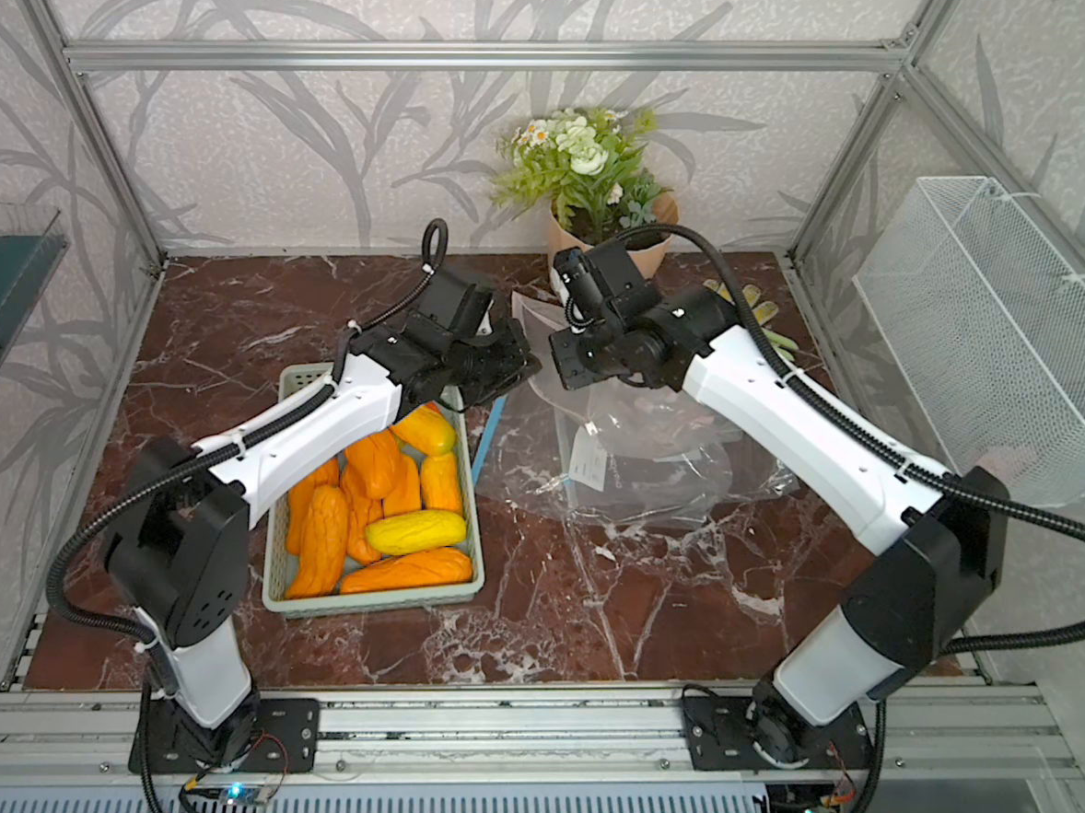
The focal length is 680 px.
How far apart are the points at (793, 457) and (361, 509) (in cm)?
53.9
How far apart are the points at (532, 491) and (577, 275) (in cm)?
41.4
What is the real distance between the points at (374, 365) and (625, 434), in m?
0.451
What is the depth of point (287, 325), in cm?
112.9
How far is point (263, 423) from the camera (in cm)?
52.5
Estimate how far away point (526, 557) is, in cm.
88.5
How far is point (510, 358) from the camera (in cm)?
74.1
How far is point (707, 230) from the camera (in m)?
1.249
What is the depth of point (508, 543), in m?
0.895
